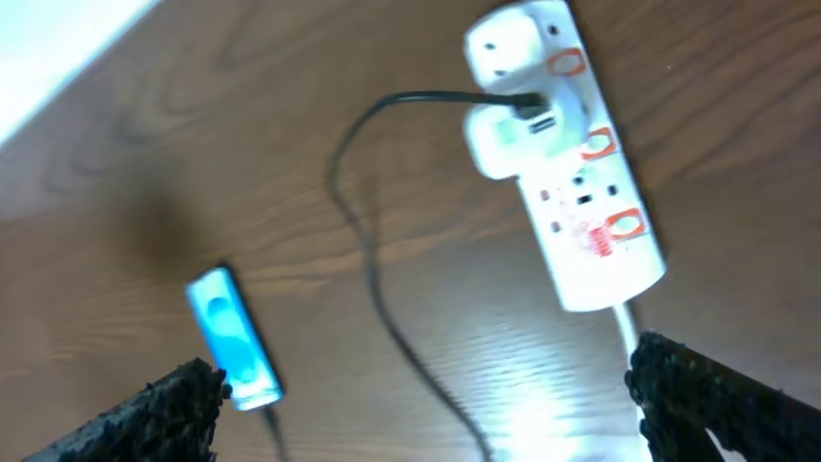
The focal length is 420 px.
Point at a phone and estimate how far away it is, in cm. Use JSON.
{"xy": [214, 299], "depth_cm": 45.9}
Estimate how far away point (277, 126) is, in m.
0.40
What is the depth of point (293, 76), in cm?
38.4
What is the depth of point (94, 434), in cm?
6.3
